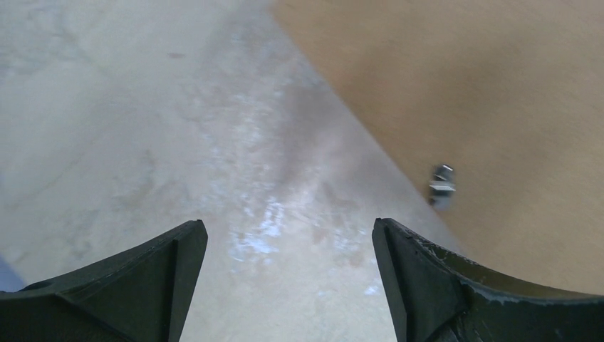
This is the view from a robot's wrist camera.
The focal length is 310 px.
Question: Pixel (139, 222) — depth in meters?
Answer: about 0.276 meters

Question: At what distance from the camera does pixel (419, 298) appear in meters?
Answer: about 0.098 meters

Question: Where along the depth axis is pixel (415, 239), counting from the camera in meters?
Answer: about 0.111 meters

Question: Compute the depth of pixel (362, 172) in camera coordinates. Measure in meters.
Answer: about 0.237 meters

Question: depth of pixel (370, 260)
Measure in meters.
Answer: about 0.249 meters

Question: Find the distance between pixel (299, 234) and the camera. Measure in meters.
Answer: about 0.255 meters

